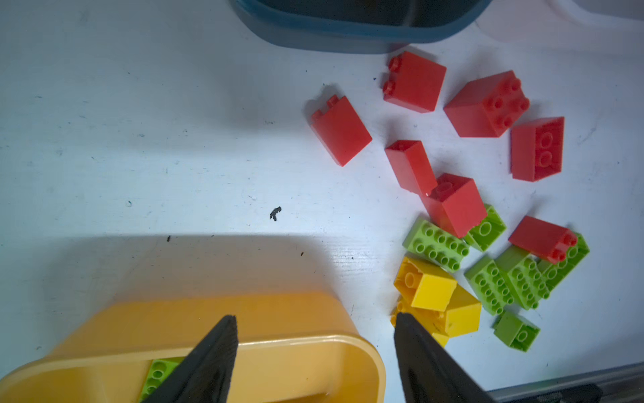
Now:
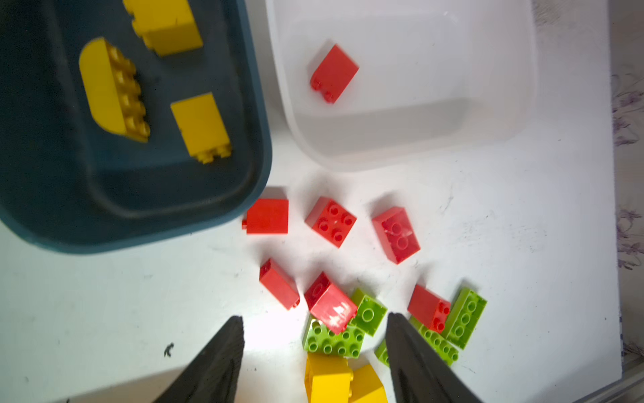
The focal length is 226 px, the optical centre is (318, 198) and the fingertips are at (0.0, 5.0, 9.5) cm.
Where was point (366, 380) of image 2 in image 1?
[463, 293]
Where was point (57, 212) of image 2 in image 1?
out of view
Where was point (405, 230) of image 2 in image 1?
[553, 146]
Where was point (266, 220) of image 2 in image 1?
[416, 87]
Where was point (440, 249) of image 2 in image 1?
[561, 184]
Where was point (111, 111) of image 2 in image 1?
out of view
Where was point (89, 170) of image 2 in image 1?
out of view
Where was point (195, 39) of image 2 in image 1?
out of view
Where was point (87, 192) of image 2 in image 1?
out of view
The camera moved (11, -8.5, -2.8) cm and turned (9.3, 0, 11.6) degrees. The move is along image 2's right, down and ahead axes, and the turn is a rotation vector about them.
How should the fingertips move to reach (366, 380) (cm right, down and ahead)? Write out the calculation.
In image 1: (463, 293)
Lens distortion: small
Corrected for the turn = (463, 293) rotated by (-9.3, 0, -11.6) degrees = (495, 305)
Parallax in x = 495 - 366 = 129 px
Pixels from centre = 495 - 318 = 177 px
Depth = (focal length × move right - pixels from centre × move ahead) / parallax = (226 × 11 - 177 × (-2.8)) / 129 = (2486 - (-495.6)) / 129 = 2981.6 / 129 = 23.1 cm
Right of the camera ≈ 4.9 cm
Down from the camera ≈ 17.4 cm
Offset = (right, down, depth) - fingertips = (4.9, 17.4, 23.1) - (0.0, 5.0, 9.5) = (4.9, 12.4, 13.6) cm
If I closed now, would that point be between the fingertips? no
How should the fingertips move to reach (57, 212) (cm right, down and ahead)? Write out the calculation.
In image 1: out of view, so can't triangulate
Depth ≈ 15.4 cm
Right of the camera ≈ -17.9 cm
Down from the camera ≈ 0.8 cm
Offset = (right, down, depth) - fingertips = (-17.9, 0.8, 15.4) - (0.0, 5.0, 9.5) = (-17.9, -4.2, 5.9) cm
If I closed now, would that point be between the fingertips? no
